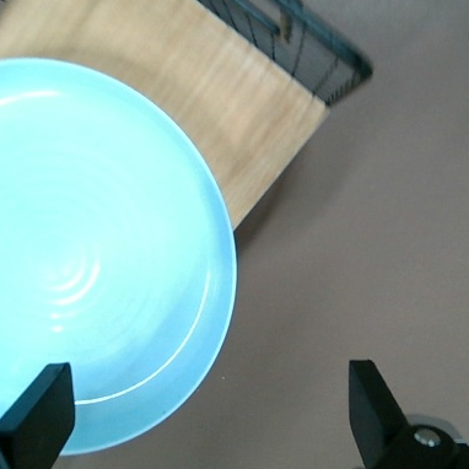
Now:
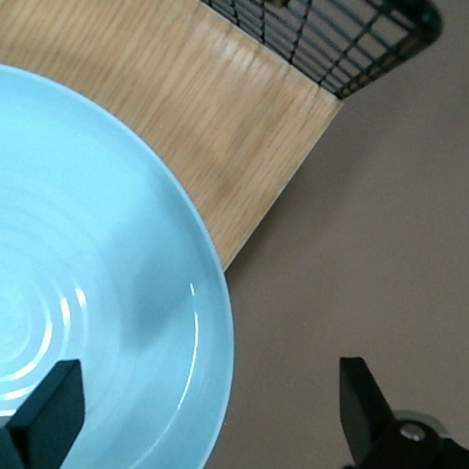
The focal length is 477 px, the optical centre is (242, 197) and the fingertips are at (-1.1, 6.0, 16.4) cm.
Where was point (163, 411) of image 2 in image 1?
[168, 350]
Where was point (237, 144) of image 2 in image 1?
[248, 135]
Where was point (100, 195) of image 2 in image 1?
[144, 168]
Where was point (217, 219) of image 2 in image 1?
[230, 191]
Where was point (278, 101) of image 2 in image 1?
[281, 105]
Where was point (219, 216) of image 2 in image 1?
[231, 189]
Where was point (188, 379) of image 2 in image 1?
[192, 328]
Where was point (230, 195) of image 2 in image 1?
[240, 173]
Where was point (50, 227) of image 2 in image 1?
[106, 190]
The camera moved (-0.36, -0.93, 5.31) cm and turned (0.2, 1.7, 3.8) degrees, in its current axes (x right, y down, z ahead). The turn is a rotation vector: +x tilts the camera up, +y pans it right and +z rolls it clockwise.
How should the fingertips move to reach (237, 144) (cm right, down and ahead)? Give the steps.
In image 1: (248, 135)
Lens distortion: small
Corrected for the turn = (248, 135) rotated by (-0.2, -1.7, -3.8) degrees = (230, 137)
Shift in x = 230 - 237 = -7 px, too small to triangulate
Depth ≈ 16.5 cm
Right of the camera = (x - centre x) * depth / focal length = (237 - 242) * 16.5 / 477 = -0.2 cm
Down from the camera = (y - centre y) * depth / focal length = (144 - 197) * 16.5 / 477 = -1.8 cm
Offset = (right, down, depth) - fingertips = (-0.2, -1.8, 16.5) - (-1.1, 6.0, 16.4) = (0.9, -7.8, 0.1) cm
Between the fingers? no
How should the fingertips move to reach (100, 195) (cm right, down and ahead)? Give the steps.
In image 1: (144, 168)
Lens distortion: small
Corrected for the turn = (144, 168) rotated by (-0.2, -1.7, -3.8) degrees = (128, 177)
Shift in x = 128 - 100 = 28 px
Pixels from centre = 128 - 242 = -114 px
Depth = (focal length * move right - pixels from centre * move ahead) / shift = (477 * (-0.36) - (-114) * 5.31) / 28 = (-171.72 - (-605.34)) / 28 = 433.62 / 28 = 15.5 cm
Right of the camera = (x - centre x) * depth / focal length = (100 - 242) * 15.5 / 477 = -4.6 cm
Down from the camera = (y - centre y) * depth / focal length = (195 - 197) * 15.5 / 477 = -0.1 cm
Offset = (right, down, depth) - fingertips = (-4.6, -0.1, 15.5) - (-1.1, 6.0, 16.4) = (-3.5, -6.1, -0.9) cm
Between the fingers? no
